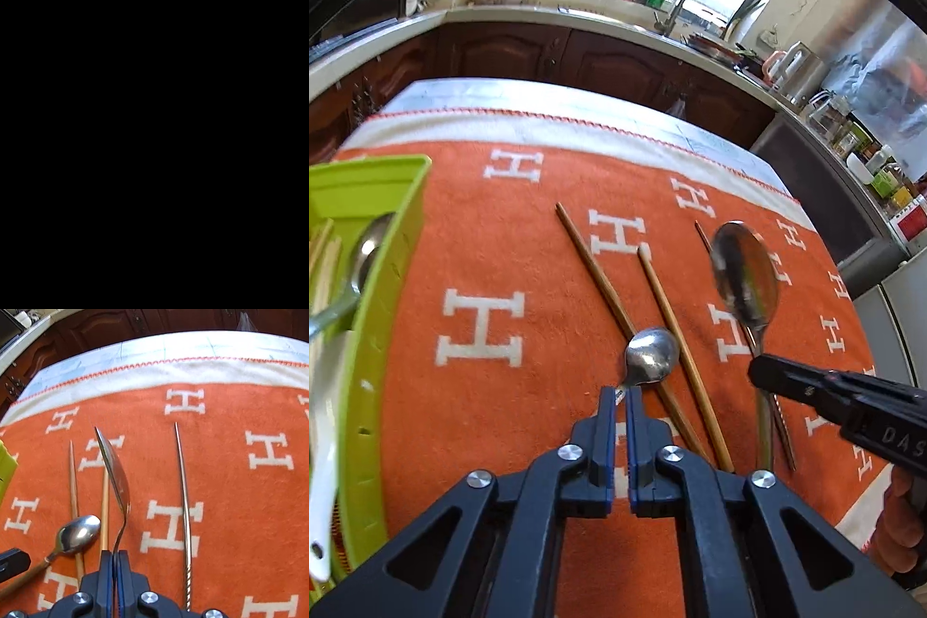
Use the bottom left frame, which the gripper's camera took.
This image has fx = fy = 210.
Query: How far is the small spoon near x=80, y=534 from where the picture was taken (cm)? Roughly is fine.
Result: 16 centimetres from the camera.
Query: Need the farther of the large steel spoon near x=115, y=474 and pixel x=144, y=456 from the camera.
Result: Farther: pixel x=144, y=456
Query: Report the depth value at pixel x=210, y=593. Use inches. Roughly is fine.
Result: Roughly 5 inches.
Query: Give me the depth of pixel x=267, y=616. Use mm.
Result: The camera is 103 millimetres from pixel x=267, y=616.
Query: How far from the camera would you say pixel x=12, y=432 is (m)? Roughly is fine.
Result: Close to 0.31 metres.
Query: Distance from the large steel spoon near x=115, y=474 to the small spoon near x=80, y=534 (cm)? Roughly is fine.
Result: Estimated: 7 centimetres.
